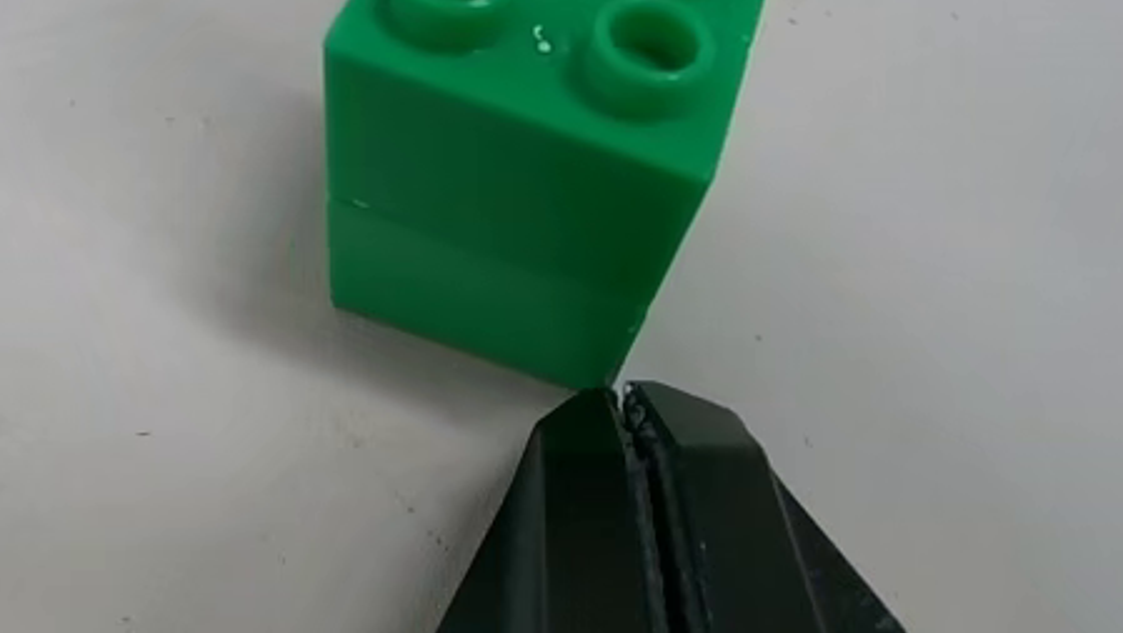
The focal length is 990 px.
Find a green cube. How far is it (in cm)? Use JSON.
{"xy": [551, 118], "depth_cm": 7.8}
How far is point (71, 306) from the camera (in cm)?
10.4
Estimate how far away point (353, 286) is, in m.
0.10
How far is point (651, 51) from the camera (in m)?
0.08
